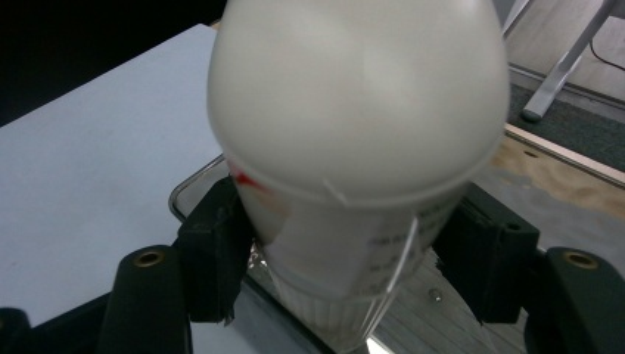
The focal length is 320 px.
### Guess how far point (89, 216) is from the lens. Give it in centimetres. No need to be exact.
24 centimetres

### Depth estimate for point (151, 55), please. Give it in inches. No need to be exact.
15 inches

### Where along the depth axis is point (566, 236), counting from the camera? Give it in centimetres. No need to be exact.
20 centimetres

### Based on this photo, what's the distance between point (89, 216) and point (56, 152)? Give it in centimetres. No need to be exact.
9 centimetres

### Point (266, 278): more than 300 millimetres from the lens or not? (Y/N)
N

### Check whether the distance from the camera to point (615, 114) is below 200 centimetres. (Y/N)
Y

